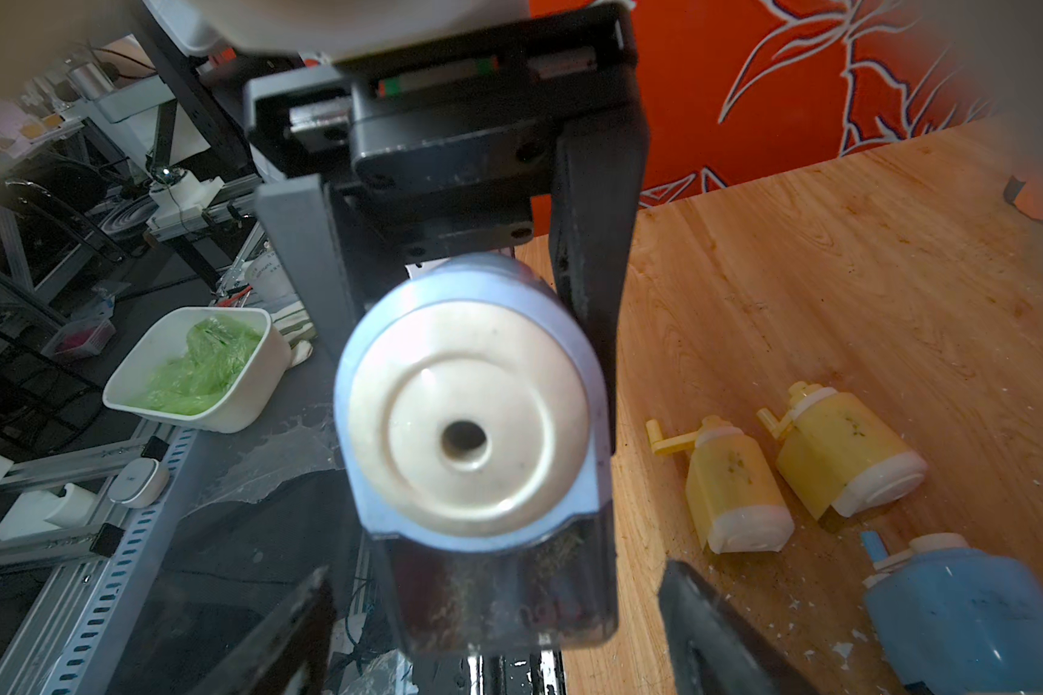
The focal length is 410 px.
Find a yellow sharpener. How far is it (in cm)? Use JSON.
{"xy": [846, 465], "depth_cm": 27.1}
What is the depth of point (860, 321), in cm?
41.1
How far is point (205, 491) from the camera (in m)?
0.491
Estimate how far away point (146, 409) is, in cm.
51.5
